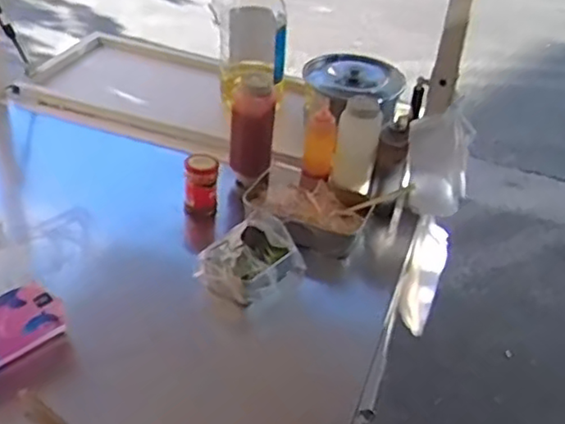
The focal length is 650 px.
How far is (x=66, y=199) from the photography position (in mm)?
1698

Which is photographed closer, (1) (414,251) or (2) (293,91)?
(1) (414,251)

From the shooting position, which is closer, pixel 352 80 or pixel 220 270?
pixel 220 270

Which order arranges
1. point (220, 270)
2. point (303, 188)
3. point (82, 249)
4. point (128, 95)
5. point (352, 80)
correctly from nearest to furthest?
point (220, 270), point (82, 249), point (303, 188), point (352, 80), point (128, 95)

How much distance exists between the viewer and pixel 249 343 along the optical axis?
3.571ft

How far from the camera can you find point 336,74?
1424 millimetres

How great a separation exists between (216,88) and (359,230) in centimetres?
58.1

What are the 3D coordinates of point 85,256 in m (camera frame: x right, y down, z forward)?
(-0.336, 0.076, 1.116)

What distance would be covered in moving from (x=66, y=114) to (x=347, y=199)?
76.5 cm

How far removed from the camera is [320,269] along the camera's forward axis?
1.159 metres

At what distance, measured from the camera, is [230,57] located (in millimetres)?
1524

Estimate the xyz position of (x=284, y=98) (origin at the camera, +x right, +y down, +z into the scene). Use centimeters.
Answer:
(0.6, -26.5, 152.4)

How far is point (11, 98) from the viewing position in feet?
5.139

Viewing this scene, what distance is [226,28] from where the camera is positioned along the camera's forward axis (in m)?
1.490

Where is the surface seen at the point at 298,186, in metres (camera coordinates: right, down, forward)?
(0.031, -0.049, 1.271)

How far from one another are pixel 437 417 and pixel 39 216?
1278 mm

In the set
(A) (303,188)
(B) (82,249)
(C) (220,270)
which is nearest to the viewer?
(C) (220,270)

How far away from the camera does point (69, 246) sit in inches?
44.06

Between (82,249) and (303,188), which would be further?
(303,188)

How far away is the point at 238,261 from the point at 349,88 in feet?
1.936

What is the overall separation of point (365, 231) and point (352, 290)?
0.370ft

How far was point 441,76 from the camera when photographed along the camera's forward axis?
3.725 feet

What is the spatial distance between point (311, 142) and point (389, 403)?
3.254 feet
